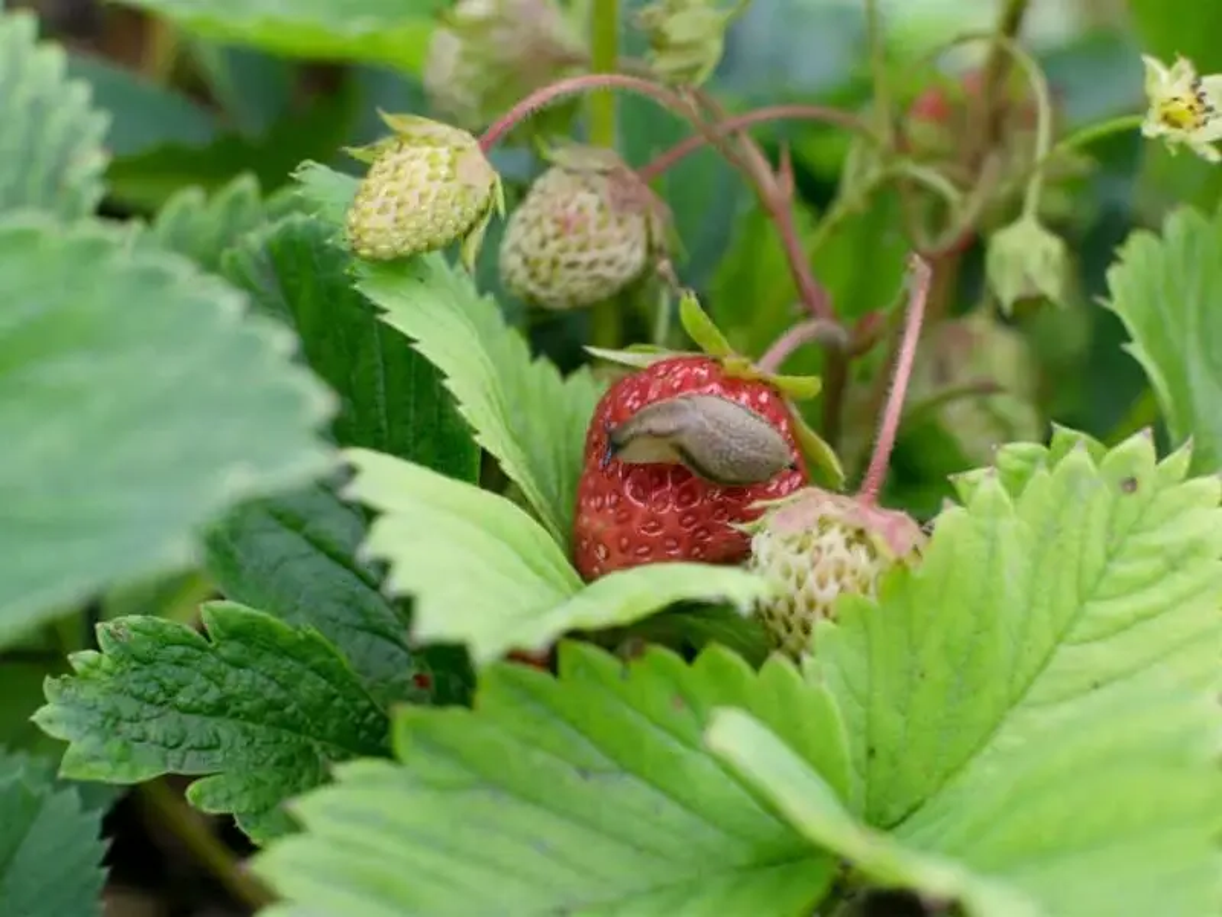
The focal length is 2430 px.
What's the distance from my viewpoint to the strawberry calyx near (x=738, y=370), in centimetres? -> 30.1cm or so.
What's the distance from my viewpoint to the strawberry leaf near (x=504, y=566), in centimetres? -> 26.7cm or so.
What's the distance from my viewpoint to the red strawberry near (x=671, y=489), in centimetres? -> 29.6cm or so.
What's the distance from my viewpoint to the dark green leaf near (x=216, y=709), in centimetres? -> 29.5cm or so.
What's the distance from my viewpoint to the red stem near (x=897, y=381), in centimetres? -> 30.7cm or so.
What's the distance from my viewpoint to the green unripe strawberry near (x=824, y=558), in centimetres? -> 28.1cm or so.
